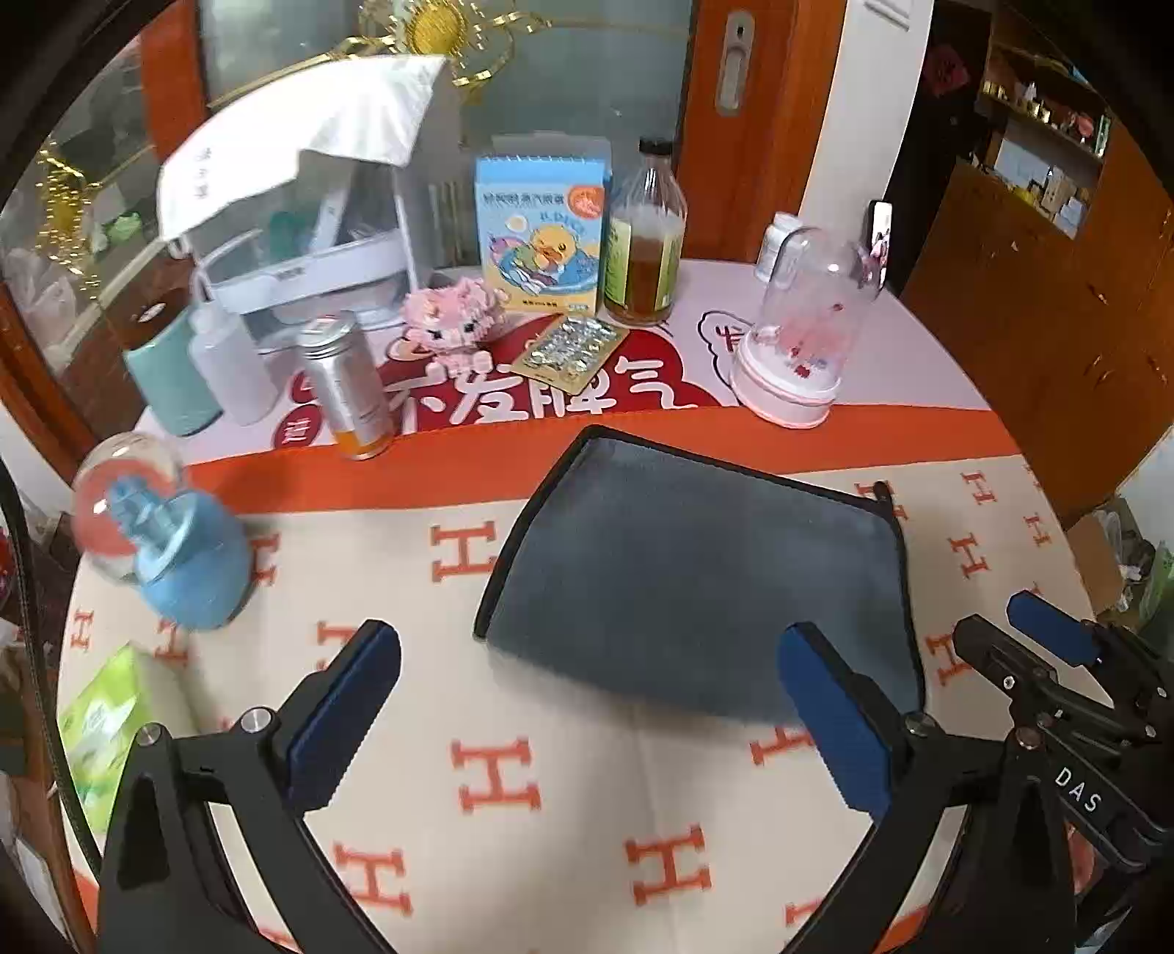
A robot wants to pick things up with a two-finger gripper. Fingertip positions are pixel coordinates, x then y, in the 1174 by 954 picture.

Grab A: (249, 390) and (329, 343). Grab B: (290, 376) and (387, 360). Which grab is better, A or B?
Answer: B

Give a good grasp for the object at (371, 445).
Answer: [[295, 386], [383, 343]]

